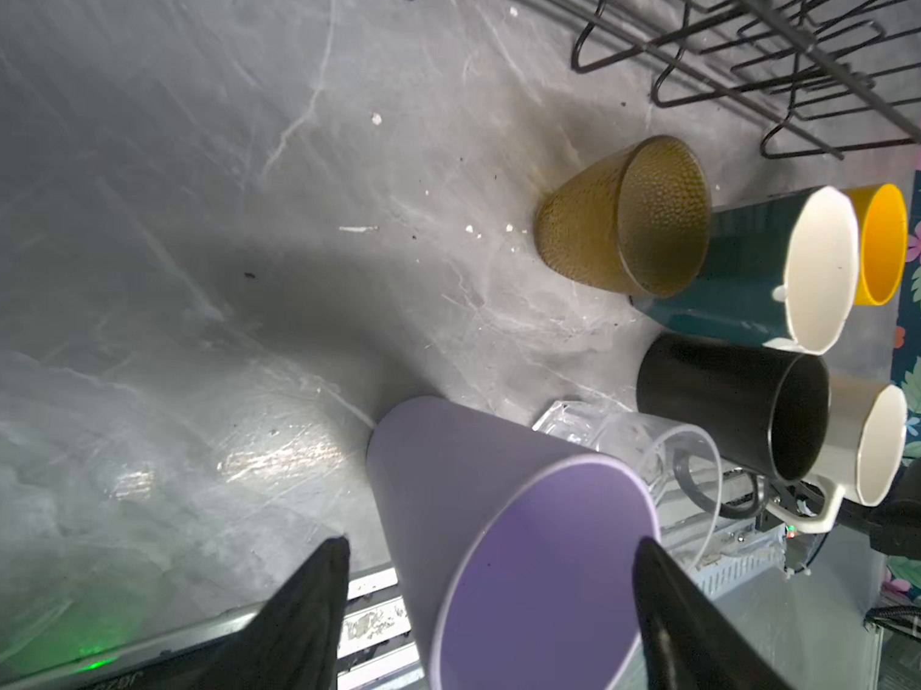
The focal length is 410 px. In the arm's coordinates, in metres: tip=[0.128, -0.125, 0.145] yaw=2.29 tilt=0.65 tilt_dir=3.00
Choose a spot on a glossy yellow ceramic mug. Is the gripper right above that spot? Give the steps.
Glossy yellow ceramic mug: pixel (883, 200)
Going straight down, the gripper lands at: (457, 530)
Gap right in the picture ≈ 0.358 m
Gap up in the picture ≈ 0.128 m
Picture right, in the arm's axes = (cos(yaw), sin(yaw)) = (cos(2.29), sin(2.29)) = (-0.659, 0.752)
Picture up, in the arm's axes = (-sin(yaw), cos(yaw)) = (-0.752, -0.659)
Move = gap right × picture right + gap up × picture up = 0.358 × (-0.659, 0.752) + 0.128 × (-0.752, -0.659) = (-0.332, 0.185) m
Goal = tip + move = (0.128, -0.125) + (-0.332, 0.185) = (-0.204, 0.060) m
Length of the move = √((-0.332)² + 0.185²) = 0.380 m
Lined up (within 0.02 m)? 0.380 ≥ 0.02, so no
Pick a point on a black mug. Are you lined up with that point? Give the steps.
Black mug: pixel (753, 395)
Going straight down, the gripper lands at: (457, 530)
Gap right in the picture ≈ 0.214 m
Gap up in the picture ≈ 0.005 m
Picture right, in the arm's axes = (cos(yaw), sin(yaw)) = (cos(2.29), sin(2.29)) = (-0.659, 0.752)
Picture up, in the arm's axes = (-sin(yaw), cos(yaw)) = (-0.752, -0.659)
Move = gap right × picture right + gap up × picture up = 0.214 × (-0.659, 0.752) + 0.005 × (-0.752, -0.659) = (-0.145, 0.158) m
Goal = tip + move = (0.128, -0.125) + (-0.145, 0.158) = (-0.017, 0.033) m
Length of the move = √((-0.145)² + 0.158²) = 0.214 m
Lined up (within 0.02 m)? 0.214 ≥ 0.02, so no
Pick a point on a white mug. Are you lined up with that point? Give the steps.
White mug: pixel (854, 468)
Going straight down, the gripper lands at: (457, 530)
Gap right in the picture ≈ 0.301 m
Gap up in the picture ≈ -0.047 m, ignoring height (the point only appears above the landing spot because of the viewpoint)
Picture right, in the arm's axes = (cos(yaw), sin(yaw)) = (cos(2.29), sin(2.29)) = (-0.659, 0.752)
Picture up, in the arm's axes = (-sin(yaw), cos(yaw)) = (-0.752, -0.659)
Move = gap right × picture right + gap up × picture up = 0.301 × (-0.659, 0.752) + (-0.047) × (-0.752, -0.659) = (-0.163, 0.257) m
Goal = tip + move = (0.128, -0.125) + (-0.163, 0.257) = (-0.035, 0.132) m
Length of the move = √((-0.163)² + 0.257²) = 0.304 m
Lined up (within 0.02 m)? 0.304 ≥ 0.02, so no
